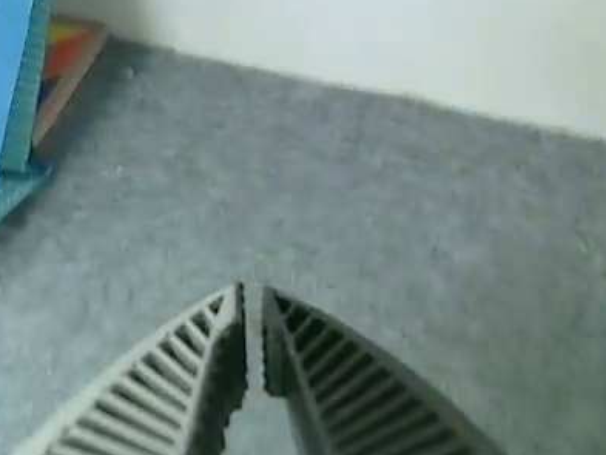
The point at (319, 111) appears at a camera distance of 0.487 meters.
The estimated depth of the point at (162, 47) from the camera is 0.517 meters.
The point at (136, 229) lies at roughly 0.439 meters from the camera.
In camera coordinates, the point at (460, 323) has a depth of 0.407 meters.
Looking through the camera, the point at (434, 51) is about 0.440 meters away.
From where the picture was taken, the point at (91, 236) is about 0.436 meters away.
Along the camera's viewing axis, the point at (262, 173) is 0.460 meters out.
